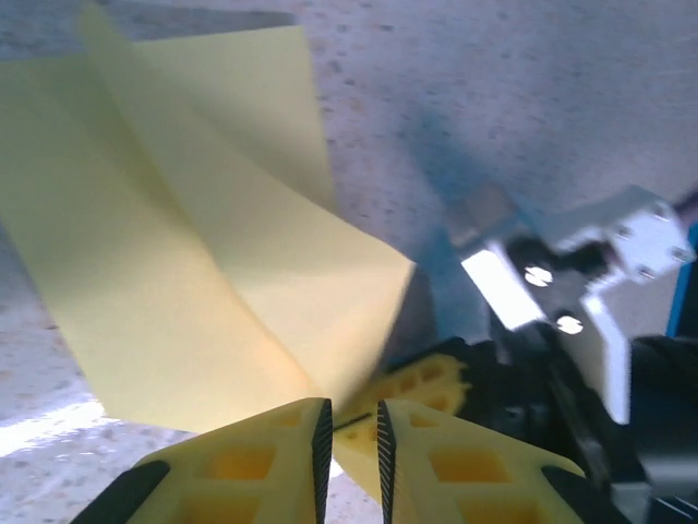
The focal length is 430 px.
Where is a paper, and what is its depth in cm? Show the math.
Position in the image: (209, 294)
Edges: (38, 288), (325, 152)
Span in pixels = √((325 − 38)² + (288 − 152)²) = 318 px
Physical span ≈ 9.5 cm
Depth = focal length × physical span ÷ span in pixels = 430 × 9.5 ÷ 318 = 12.8 cm
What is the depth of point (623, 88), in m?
0.29
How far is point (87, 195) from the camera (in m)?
0.11
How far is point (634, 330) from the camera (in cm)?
42.8
